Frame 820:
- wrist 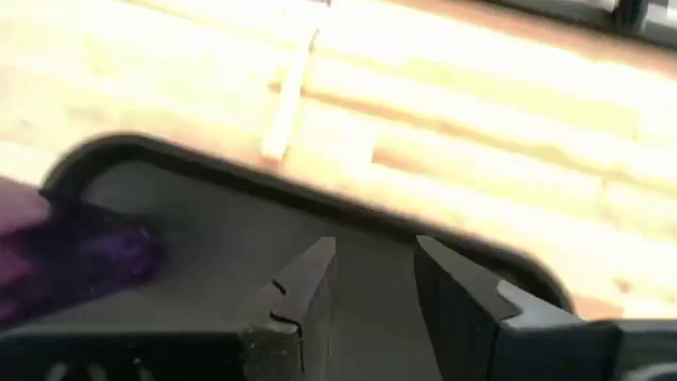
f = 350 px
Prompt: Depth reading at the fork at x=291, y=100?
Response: 32.3 cm

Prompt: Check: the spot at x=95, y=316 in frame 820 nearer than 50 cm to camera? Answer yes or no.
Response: yes

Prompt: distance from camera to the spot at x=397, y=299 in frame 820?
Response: 29.3 cm

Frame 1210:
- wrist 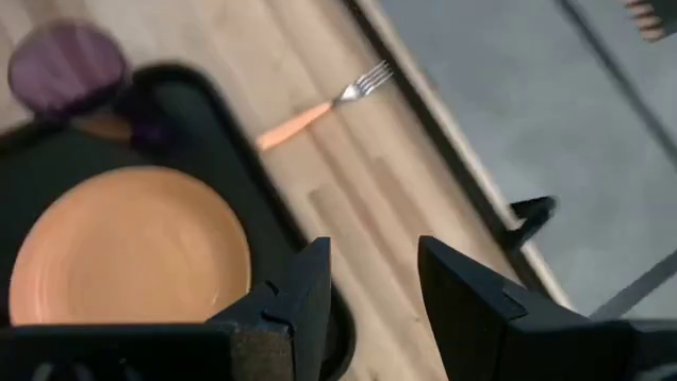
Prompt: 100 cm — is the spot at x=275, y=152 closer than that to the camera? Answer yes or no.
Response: yes

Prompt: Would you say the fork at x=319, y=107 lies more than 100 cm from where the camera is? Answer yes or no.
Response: no

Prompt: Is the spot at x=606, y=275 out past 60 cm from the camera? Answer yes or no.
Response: yes

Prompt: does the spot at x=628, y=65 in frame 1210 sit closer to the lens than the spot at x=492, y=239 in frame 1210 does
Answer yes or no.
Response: no

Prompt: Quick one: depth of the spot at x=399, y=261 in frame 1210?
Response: 44.7 cm

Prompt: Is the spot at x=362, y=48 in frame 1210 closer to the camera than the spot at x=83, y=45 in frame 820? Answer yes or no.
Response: no

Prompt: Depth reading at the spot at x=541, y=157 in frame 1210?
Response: 140.7 cm

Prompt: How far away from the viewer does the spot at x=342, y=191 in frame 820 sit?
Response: 31.0 cm

